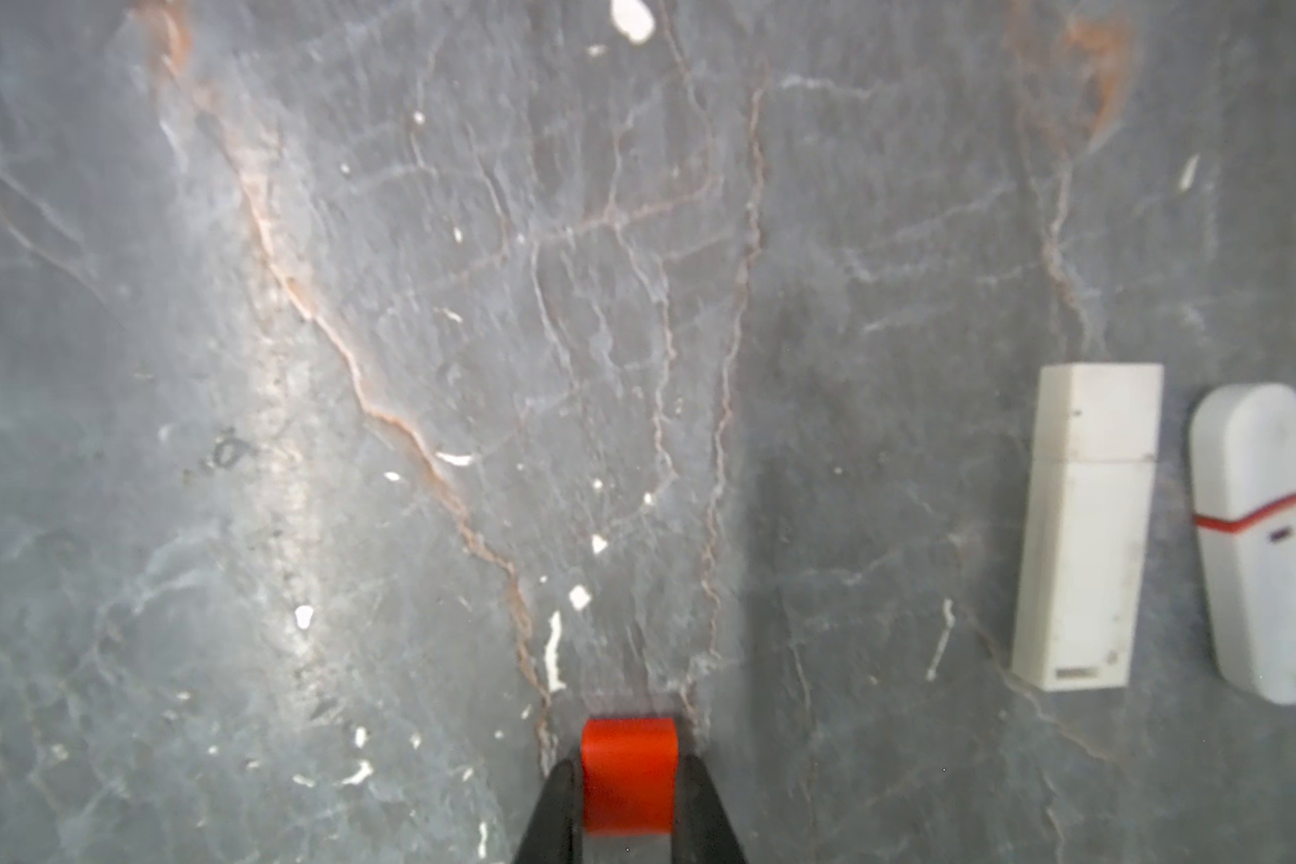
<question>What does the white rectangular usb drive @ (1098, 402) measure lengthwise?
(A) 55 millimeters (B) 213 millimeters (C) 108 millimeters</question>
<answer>A</answer>
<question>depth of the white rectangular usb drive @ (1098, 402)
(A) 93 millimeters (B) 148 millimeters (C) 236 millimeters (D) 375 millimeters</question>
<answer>A</answer>
